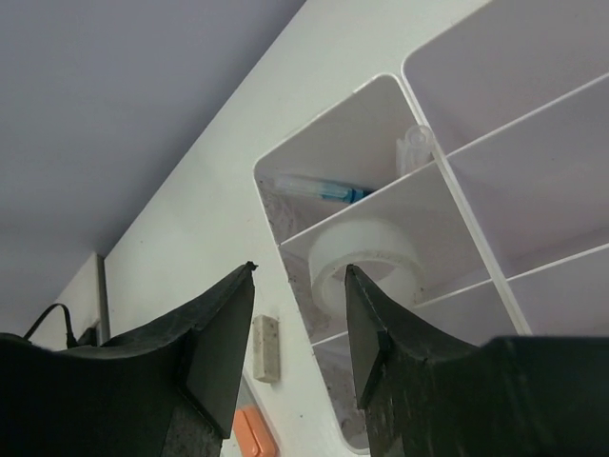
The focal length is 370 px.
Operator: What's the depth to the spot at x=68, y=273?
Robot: 0.704 m
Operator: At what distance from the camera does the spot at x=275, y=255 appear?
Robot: 0.379 m
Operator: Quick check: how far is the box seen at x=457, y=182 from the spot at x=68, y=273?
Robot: 0.769 m
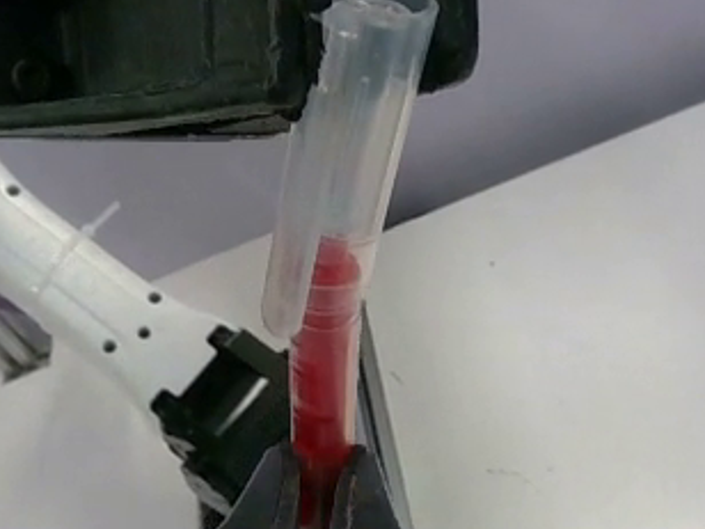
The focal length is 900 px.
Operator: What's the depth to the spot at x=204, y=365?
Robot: 0.466 m
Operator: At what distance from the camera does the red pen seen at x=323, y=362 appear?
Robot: 0.132 m
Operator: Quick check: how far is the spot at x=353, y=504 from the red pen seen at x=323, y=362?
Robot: 0.026 m
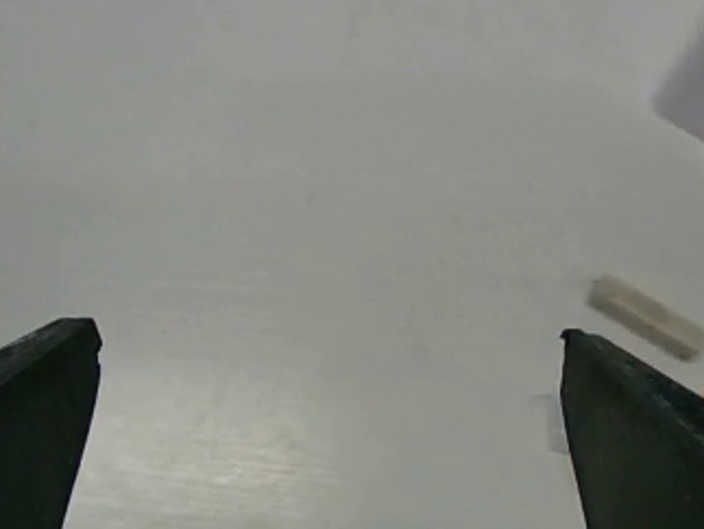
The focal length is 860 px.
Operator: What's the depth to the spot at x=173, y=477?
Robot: 0.367 m
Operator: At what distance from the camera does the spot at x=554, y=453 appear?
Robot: 0.383 m
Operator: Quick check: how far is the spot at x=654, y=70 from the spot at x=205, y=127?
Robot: 0.238 m
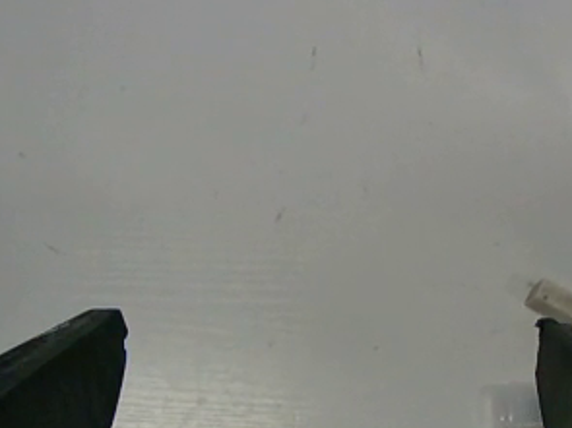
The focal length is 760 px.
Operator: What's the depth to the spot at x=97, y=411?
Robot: 0.140 m
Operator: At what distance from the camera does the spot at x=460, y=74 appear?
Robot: 0.452 m
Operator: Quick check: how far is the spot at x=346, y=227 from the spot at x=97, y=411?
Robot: 0.281 m
